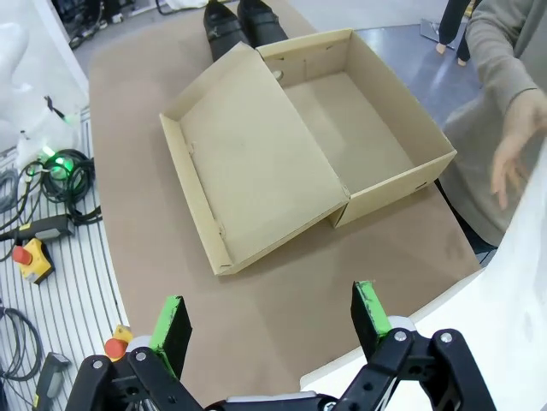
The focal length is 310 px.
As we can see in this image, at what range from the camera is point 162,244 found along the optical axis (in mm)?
491

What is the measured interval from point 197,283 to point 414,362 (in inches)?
16.43

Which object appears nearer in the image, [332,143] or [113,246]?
[113,246]

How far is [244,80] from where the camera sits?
19.61 inches

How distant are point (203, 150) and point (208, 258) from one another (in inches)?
7.85

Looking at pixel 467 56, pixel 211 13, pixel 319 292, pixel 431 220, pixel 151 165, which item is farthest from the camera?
pixel 467 56

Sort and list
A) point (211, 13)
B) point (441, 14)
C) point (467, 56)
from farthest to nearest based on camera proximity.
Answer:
point (441, 14), point (467, 56), point (211, 13)

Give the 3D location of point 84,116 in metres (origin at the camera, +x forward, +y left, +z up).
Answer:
(0.797, 0.585, 0.296)

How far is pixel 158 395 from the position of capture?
73 millimetres

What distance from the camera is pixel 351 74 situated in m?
0.62

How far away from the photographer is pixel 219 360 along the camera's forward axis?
42.0cm

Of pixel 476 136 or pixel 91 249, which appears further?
pixel 91 249

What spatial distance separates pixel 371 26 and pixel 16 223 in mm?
2646

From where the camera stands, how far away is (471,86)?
1.94 meters

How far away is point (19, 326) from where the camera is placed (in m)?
0.54

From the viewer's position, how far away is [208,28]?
624mm

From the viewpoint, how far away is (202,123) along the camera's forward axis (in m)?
0.54

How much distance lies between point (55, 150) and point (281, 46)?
0.62 m

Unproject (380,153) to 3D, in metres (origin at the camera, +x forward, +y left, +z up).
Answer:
(0.555, -0.202, 0.110)

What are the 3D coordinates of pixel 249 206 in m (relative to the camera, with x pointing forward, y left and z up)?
(0.465, 0.036, 0.008)

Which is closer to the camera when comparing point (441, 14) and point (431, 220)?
point (431, 220)

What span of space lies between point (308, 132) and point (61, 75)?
5.828 ft

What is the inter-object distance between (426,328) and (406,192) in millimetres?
254
